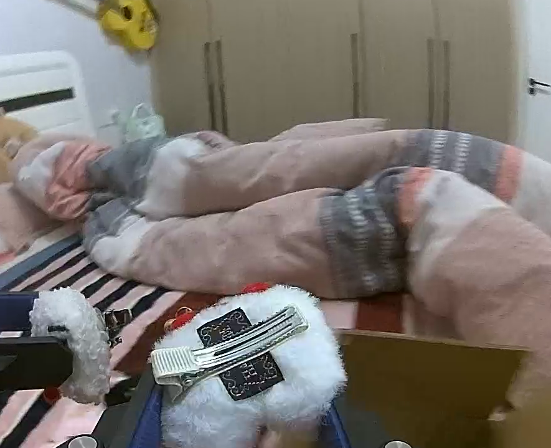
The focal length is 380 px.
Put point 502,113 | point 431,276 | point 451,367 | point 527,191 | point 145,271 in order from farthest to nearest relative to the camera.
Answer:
point 502,113, point 145,271, point 527,191, point 431,276, point 451,367

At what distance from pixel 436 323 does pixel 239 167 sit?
0.42 m

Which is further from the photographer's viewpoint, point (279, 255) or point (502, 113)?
point (502, 113)

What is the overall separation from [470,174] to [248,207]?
381 millimetres

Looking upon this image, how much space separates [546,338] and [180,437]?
1.245 ft

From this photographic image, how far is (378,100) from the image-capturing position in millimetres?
1980

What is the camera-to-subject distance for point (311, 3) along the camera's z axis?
1.88 m

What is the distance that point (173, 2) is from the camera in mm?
2060

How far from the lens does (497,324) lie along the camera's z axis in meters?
0.36

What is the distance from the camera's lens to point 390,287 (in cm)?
59.3

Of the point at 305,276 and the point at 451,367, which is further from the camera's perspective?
the point at 305,276

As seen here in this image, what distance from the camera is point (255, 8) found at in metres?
1.96

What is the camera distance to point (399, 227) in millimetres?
560

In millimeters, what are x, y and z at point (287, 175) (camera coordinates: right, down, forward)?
(21, -84, 657)

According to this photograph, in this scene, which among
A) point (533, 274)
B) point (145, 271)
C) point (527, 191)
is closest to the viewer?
point (533, 274)

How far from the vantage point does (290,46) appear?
200.1 centimetres

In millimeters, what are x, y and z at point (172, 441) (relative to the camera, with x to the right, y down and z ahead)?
(-28, 60, 91)

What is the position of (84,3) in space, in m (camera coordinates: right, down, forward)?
(-0.952, -1.219, 1.613)

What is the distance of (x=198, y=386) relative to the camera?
9.8 cm

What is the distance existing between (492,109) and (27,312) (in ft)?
7.29

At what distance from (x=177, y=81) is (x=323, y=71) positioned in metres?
0.91

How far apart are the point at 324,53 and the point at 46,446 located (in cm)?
210.4

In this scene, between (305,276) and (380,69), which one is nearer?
(305,276)
